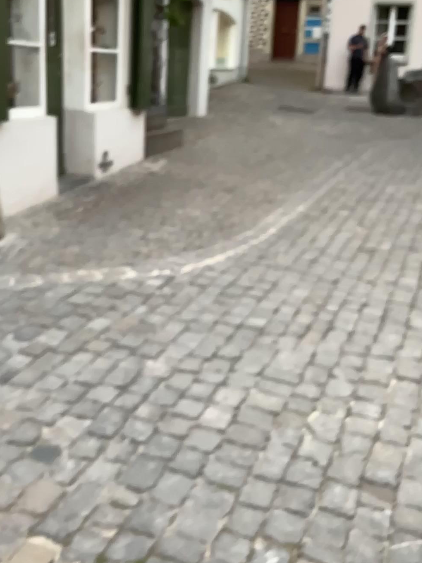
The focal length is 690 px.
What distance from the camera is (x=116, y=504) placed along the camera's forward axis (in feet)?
7.49

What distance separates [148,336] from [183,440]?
92 centimetres

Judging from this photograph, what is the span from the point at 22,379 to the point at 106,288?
3.69 feet

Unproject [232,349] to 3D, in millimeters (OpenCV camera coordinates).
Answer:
(102, 334, 3409)

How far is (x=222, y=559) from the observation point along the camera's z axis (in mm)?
2092

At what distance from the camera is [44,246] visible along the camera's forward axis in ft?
15.4

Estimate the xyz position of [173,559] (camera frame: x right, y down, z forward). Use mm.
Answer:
(-110, 822, 2078)

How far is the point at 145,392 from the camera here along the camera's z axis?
9.74 feet

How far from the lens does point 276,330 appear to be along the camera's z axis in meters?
3.67

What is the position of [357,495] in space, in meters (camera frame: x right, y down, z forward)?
(0.50, 0.73, 2.42)

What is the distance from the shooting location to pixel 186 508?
2295mm

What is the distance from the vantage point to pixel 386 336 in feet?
12.1

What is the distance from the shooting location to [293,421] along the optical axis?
2.83 metres

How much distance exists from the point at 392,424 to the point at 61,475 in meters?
1.34

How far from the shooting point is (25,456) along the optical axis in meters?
2.49
